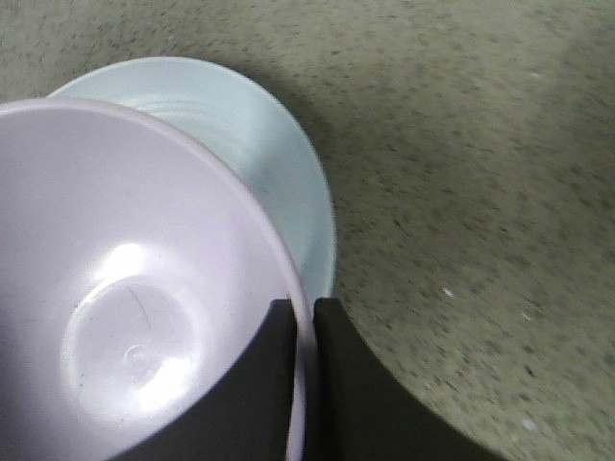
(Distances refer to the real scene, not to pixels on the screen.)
The distance separating the spot at column 507, row 438 and the spot at column 413, row 253 is roughly 8 centimetres.
Comparing how far the spot at column 48, row 283 and the spot at column 363, row 127 are from the camera, the nearer is the spot at column 48, row 283.
The spot at column 69, row 327 appears at a camera distance of 16 centimetres.
